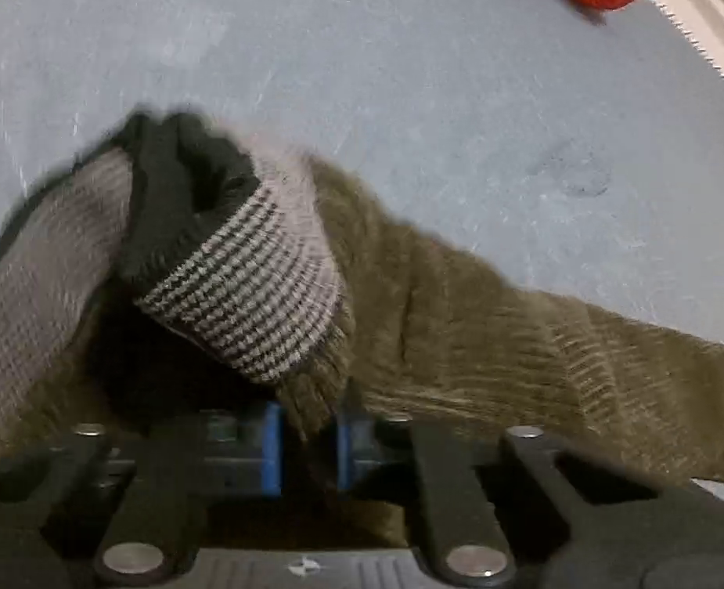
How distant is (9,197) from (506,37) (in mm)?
507

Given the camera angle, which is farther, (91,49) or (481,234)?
(481,234)

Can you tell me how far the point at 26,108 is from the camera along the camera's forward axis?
0.761 ft

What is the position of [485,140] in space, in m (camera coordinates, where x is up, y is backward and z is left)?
(0.119, -0.432, -0.098)

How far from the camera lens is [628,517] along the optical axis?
0.224 ft

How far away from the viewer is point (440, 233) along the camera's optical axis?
0.356m

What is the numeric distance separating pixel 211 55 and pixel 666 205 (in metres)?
0.534

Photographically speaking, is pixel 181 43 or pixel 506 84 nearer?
pixel 181 43

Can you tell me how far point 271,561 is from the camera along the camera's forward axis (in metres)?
0.062

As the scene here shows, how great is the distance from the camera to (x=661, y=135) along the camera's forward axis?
70.4 centimetres

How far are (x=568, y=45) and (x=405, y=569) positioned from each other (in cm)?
72.4

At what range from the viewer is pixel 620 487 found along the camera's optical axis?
3.17 inches

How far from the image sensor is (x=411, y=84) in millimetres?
408

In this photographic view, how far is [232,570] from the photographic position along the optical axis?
2.37 inches

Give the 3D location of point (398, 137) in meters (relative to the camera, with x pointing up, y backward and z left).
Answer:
(0.104, -0.373, -0.025)

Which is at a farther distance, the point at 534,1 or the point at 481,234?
the point at 534,1

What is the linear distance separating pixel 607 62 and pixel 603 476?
2.540 feet

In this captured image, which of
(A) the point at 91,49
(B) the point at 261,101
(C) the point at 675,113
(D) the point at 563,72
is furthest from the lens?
(C) the point at 675,113

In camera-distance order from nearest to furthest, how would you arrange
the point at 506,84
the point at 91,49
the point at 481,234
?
the point at 91,49
the point at 481,234
the point at 506,84

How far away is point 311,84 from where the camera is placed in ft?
1.142

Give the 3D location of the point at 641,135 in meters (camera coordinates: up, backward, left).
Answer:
(0.192, -0.648, -0.359)

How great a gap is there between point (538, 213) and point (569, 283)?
0.198ft

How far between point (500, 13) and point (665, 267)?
326 millimetres
